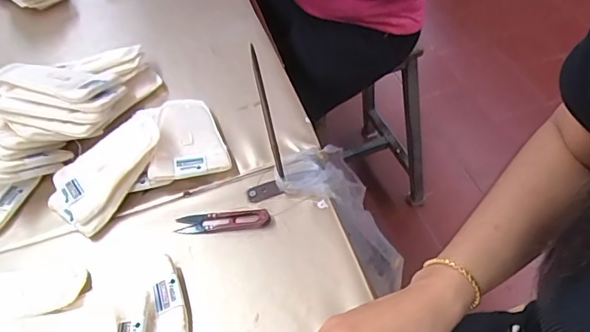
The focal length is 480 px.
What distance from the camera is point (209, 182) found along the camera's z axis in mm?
550

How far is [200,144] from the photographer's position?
56.4cm

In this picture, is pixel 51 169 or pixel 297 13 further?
pixel 297 13

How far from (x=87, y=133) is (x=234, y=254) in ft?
0.782

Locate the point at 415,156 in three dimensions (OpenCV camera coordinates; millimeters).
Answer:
(313, -23, 1242)

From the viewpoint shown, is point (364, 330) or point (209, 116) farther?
point (209, 116)

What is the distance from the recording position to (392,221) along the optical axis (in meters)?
1.364

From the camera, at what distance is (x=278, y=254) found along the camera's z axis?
1.560 ft

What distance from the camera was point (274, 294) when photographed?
44.8 cm

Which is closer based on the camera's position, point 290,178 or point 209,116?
point 290,178

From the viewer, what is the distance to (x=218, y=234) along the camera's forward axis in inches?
19.73

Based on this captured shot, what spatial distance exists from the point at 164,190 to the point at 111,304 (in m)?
0.148

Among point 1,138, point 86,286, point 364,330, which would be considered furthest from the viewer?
point 1,138

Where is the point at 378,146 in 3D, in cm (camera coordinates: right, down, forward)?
(24.0, -5.4, 138.1)

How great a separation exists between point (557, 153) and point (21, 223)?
0.547 meters

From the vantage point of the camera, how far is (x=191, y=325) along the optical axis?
439 millimetres

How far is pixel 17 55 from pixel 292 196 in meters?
0.518

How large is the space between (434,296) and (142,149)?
34.7cm

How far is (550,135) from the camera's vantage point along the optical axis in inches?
15.59

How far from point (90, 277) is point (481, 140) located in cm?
137.3

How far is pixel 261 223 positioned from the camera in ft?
1.641

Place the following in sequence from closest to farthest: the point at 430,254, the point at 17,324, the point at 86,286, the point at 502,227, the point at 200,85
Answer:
the point at 502,227, the point at 17,324, the point at 86,286, the point at 200,85, the point at 430,254

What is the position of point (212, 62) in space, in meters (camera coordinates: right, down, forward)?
(-0.112, -0.141, 0.678)
